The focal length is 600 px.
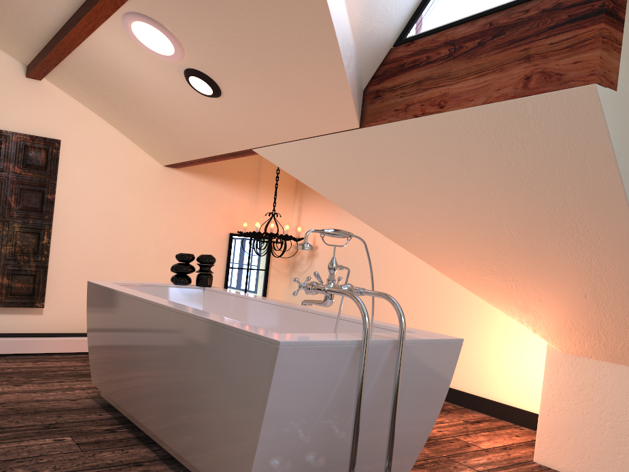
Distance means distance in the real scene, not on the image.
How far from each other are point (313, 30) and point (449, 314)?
2.31 metres

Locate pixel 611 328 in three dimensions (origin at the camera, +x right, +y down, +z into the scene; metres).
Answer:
(1.25, 0.39, 2.54)

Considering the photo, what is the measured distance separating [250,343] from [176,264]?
6.43ft

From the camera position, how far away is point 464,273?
303 cm

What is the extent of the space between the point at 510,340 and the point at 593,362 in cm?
101

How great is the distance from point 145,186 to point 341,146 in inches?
94.7

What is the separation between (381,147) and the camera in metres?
2.96

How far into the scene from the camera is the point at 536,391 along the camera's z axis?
3540 millimetres

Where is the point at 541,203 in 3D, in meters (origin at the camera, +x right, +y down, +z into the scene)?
(0.91, -0.13, 2.43)

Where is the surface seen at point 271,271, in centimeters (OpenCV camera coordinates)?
(-41, 34, 575)

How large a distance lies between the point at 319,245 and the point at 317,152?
7.07 ft

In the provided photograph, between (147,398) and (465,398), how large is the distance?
7.25 ft

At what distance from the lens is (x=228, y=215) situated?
5.47 metres

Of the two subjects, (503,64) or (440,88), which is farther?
(440,88)

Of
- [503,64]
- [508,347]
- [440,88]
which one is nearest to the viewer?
[503,64]

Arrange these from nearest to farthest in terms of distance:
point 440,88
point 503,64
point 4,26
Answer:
point 503,64
point 440,88
point 4,26

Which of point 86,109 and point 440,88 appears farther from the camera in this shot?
point 86,109

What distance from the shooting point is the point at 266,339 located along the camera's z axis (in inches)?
71.0

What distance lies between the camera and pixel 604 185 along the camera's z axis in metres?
2.18

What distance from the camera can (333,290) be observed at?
2.04 meters

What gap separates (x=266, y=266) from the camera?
5704 mm

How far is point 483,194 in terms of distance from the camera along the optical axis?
8.66 ft

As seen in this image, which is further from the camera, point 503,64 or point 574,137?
point 503,64
